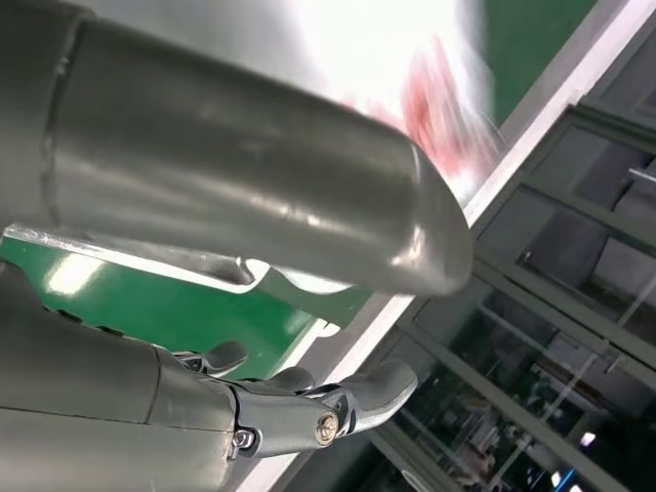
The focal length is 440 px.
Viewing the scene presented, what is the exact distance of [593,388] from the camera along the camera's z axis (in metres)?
2.533

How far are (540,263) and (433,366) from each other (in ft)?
3.069

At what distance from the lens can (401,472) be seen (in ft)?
8.988

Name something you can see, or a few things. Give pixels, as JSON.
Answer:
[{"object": "package", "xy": [415, 72]}]

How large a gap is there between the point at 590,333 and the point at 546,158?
115.8 cm

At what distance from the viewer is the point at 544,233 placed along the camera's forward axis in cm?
290.5

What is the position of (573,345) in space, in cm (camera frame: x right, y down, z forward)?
(141.0, 57.8, 263.5)

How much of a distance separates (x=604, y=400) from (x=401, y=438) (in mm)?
1156

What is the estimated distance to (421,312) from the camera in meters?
3.035

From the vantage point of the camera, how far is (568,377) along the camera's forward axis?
2.597 meters

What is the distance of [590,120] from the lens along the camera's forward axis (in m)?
2.937

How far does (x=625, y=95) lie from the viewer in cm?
288.7

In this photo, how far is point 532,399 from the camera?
8.636 ft

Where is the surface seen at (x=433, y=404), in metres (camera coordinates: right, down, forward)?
(0.662, 1.008, 2.842)

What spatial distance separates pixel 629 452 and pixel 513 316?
87.9 cm
